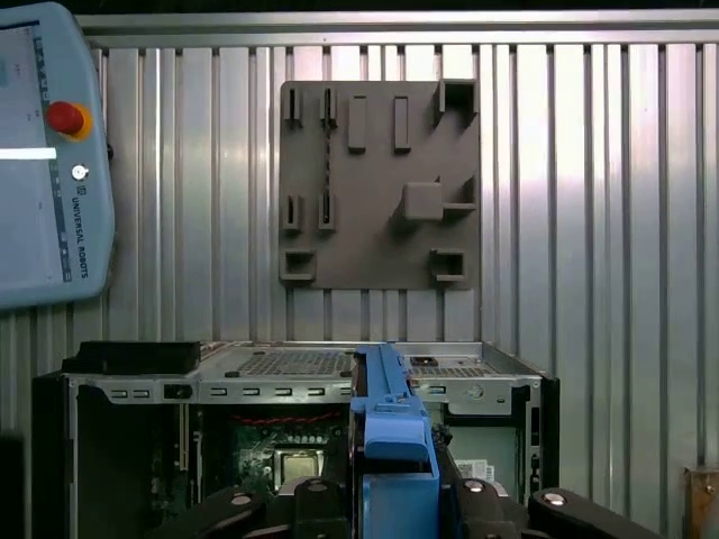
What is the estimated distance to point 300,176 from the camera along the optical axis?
1.508ft

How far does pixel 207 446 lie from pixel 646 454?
1.478 ft

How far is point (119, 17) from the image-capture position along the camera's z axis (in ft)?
1.538

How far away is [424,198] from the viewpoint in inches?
12.78

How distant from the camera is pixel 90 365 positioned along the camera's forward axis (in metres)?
0.317

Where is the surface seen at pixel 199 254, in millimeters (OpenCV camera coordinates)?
(-169, -21, 469)

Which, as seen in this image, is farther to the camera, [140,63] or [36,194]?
[140,63]

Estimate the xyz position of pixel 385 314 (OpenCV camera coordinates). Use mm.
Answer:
(28, 42, 468)

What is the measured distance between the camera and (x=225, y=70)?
46.9cm

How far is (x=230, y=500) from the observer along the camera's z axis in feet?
0.338

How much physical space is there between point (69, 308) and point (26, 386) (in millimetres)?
98

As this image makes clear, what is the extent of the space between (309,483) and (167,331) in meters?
0.406

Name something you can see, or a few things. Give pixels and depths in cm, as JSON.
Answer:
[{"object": "teach pendant", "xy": [45, 157], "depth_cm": 43.3}, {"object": "blue carrier", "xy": [388, 427], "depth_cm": 13.2}]

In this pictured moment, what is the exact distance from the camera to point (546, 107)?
1.533 feet

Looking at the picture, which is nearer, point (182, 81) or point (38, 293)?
point (38, 293)

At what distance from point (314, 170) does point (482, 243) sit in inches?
7.55

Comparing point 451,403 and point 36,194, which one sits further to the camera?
point 36,194

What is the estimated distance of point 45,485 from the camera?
30.2 cm
